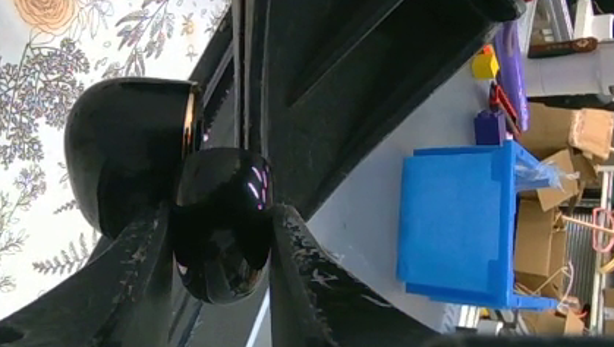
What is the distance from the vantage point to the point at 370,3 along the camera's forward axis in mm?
164

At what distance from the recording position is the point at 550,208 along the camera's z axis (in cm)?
343.3

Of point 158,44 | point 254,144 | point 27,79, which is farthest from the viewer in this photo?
point 158,44

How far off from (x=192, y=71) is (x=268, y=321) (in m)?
0.194

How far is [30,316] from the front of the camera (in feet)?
0.260

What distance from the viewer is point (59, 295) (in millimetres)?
88

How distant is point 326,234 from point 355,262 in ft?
0.196

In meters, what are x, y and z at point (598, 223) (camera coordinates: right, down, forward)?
(1.741, 0.294, 4.059)

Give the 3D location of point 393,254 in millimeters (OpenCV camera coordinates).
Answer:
(85, 81, 659)

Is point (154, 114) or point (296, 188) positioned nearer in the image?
point (154, 114)

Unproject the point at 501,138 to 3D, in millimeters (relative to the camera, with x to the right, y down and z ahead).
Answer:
(258, -49, 884)

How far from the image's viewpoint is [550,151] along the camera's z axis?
3.220 m

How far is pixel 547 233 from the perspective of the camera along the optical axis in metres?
3.686

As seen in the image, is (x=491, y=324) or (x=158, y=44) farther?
(x=491, y=324)

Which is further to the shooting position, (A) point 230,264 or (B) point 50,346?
(A) point 230,264

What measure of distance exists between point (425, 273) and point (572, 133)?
9.028 ft

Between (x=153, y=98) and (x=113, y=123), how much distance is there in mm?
10

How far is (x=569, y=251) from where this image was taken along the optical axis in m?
4.011

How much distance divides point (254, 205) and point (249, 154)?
1.3cm

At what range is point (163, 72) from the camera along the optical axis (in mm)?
382

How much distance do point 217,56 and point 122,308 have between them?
1.180ft

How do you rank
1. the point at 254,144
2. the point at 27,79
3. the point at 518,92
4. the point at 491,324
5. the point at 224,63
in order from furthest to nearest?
the point at 518,92 → the point at 491,324 → the point at 224,63 → the point at 27,79 → the point at 254,144

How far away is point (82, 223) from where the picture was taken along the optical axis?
329mm
